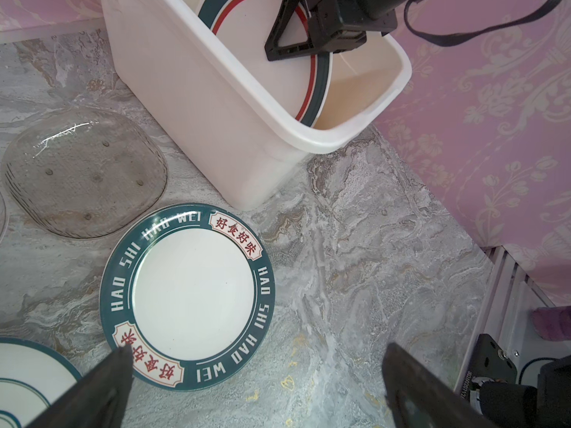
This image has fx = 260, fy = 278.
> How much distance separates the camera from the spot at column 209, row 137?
0.270 m
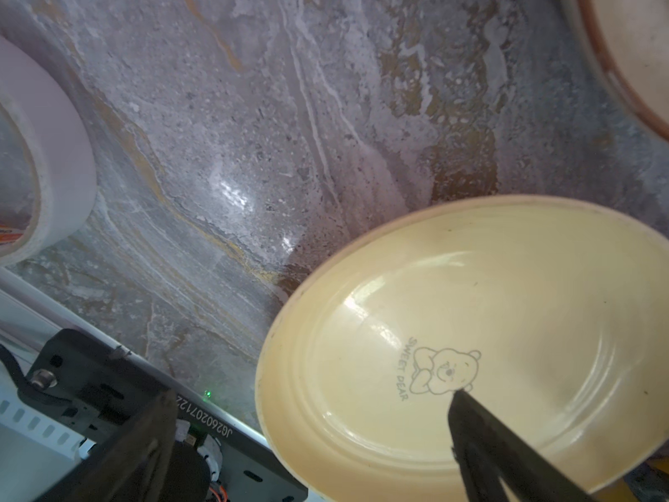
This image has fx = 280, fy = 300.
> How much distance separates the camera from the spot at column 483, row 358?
0.164 m
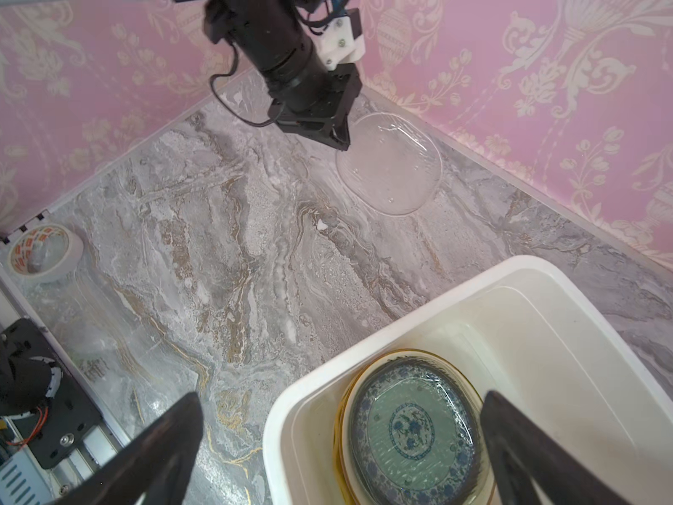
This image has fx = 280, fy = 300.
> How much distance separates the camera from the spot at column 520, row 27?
0.423 m
